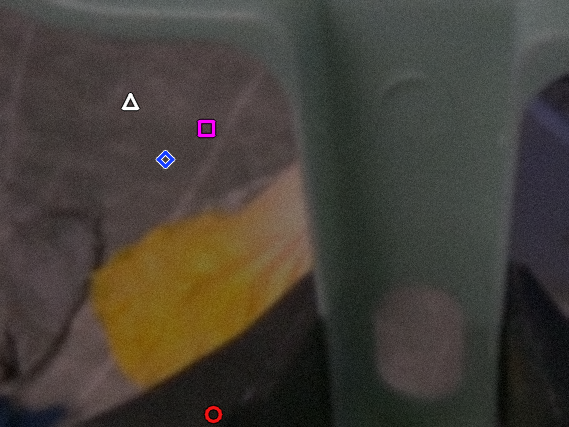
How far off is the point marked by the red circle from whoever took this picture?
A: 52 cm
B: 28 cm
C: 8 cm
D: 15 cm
C

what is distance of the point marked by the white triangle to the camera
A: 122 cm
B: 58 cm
B

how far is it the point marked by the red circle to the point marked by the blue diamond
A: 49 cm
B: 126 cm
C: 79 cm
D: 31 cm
A

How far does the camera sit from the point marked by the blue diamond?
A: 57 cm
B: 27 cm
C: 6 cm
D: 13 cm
A

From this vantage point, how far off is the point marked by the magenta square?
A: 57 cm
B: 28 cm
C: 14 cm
A

